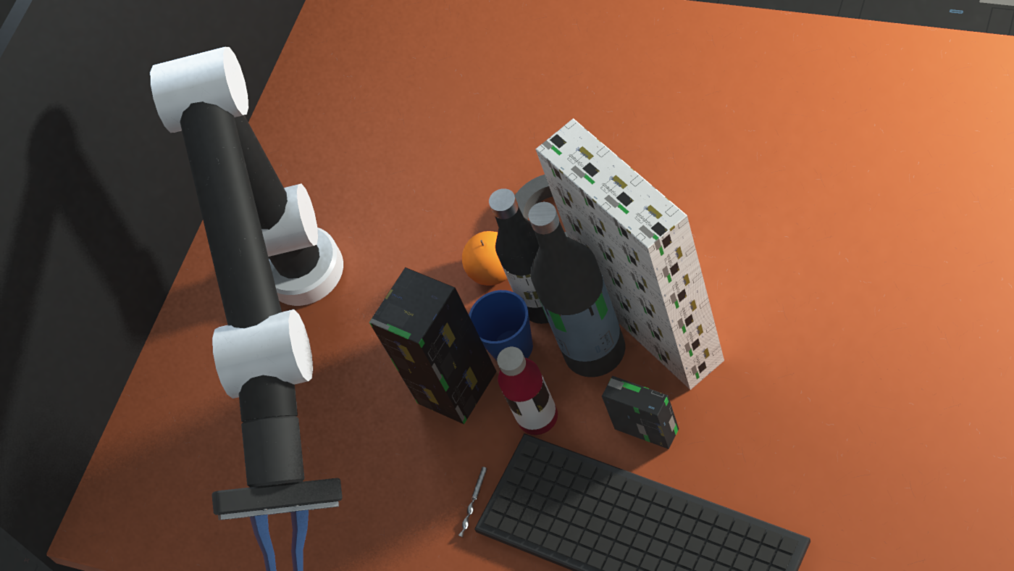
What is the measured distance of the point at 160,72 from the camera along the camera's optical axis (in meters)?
1.92

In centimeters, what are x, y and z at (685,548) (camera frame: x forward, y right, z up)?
(191.1, 19.7, -29.1)

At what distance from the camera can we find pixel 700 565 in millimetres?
1896

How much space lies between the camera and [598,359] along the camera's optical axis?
6.666 ft

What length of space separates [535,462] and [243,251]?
1.383 feet

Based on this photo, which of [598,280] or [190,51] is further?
[190,51]

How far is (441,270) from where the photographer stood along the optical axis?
2.19 meters

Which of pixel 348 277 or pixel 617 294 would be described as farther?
pixel 348 277

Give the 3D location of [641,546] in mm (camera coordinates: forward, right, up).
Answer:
(1923, 149, -290)

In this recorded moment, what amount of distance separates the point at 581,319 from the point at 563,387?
0.474 ft

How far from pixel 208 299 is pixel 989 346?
98.2 cm

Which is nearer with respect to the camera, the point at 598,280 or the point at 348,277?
the point at 598,280

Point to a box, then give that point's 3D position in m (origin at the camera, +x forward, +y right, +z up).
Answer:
[640, 411], at (1.936, 0.149, -0.141)

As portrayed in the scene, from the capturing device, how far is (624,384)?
1953 millimetres

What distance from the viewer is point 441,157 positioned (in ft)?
7.50

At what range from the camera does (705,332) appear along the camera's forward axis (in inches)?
77.23

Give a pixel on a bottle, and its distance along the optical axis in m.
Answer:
[574, 298], 1.913 m

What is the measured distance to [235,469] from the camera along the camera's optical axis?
211.4cm

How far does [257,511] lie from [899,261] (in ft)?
2.65
